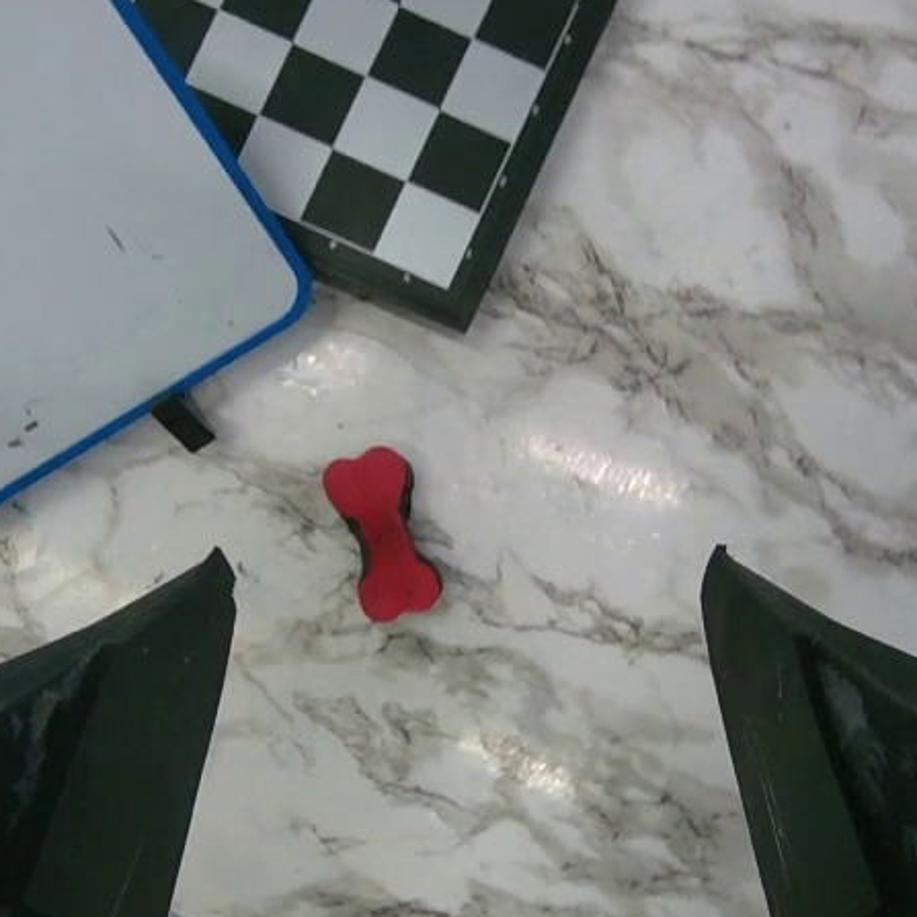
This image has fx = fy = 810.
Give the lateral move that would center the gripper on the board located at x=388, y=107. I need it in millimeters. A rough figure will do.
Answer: left by 42
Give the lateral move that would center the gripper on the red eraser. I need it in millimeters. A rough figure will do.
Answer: left by 52
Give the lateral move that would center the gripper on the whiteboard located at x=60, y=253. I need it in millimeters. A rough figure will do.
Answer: left by 155
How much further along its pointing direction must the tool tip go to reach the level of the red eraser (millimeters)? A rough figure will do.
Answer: 140
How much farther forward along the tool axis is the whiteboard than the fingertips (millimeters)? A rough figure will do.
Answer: 171
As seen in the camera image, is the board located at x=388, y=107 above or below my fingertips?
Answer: above
